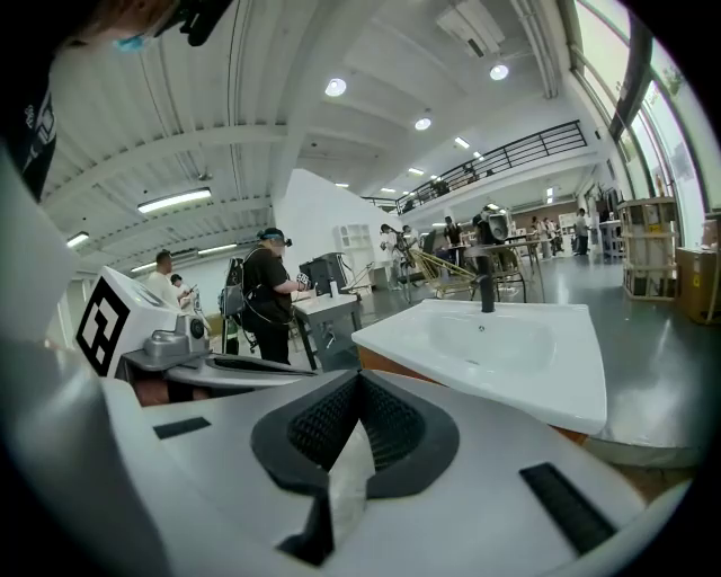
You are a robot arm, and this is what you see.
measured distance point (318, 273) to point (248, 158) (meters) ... 2.14
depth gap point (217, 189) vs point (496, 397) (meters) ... 2.05
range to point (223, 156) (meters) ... 1.57
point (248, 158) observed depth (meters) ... 1.83
